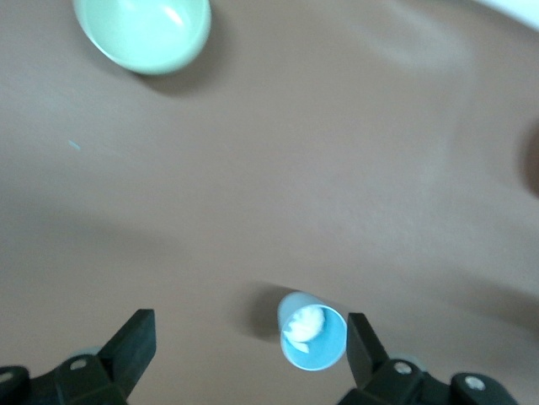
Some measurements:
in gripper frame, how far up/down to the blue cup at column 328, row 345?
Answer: In the gripper frame, the vertical correction needed to align with the blue cup at column 328, row 345 is 12.4 cm down.
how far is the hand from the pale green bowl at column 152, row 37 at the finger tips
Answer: The distance separating the pale green bowl at column 152, row 37 from the fingertips is 37.3 cm.
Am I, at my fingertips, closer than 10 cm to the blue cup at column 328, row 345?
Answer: No
